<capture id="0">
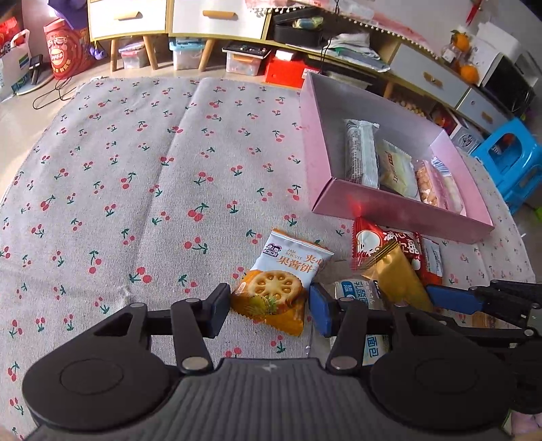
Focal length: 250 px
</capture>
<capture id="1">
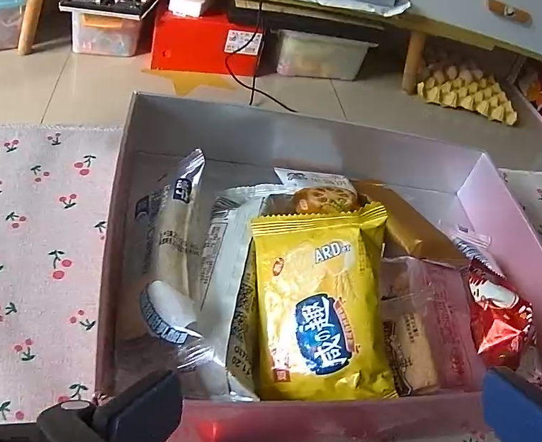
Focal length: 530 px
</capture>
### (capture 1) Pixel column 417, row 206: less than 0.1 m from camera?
No.

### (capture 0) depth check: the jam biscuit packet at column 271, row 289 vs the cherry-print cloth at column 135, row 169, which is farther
The farther one is the cherry-print cloth.

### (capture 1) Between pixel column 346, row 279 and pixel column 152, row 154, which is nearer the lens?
Pixel column 346, row 279 is closest.

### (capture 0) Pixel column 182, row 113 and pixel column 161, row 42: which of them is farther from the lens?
My answer is pixel column 161, row 42.

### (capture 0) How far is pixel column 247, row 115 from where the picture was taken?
Pixel column 247, row 115 sits about 0.268 m away.

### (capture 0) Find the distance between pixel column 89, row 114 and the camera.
Pixel column 89, row 114 sits about 0.226 m away.

